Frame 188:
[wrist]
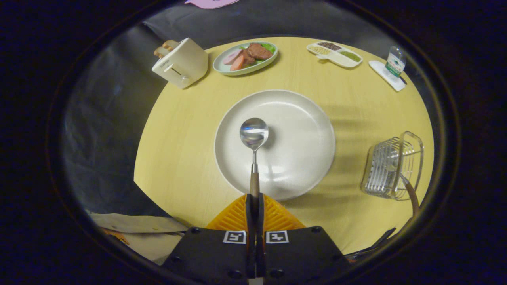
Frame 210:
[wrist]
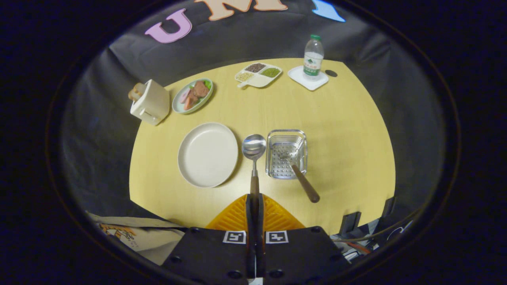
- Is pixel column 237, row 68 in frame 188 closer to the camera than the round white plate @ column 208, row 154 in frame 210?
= yes
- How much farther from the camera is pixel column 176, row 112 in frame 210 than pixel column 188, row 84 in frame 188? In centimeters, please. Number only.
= 12.9
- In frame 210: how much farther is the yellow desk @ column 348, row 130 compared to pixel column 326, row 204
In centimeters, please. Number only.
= 4.8
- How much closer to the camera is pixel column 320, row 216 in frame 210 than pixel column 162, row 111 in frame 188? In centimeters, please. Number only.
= 14.4
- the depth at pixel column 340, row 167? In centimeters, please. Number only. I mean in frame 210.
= 27.9
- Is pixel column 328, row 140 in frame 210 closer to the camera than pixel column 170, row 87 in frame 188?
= yes
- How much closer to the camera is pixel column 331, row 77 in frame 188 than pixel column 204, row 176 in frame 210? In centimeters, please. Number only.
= 11.8
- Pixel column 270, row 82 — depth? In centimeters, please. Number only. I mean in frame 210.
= 41.5
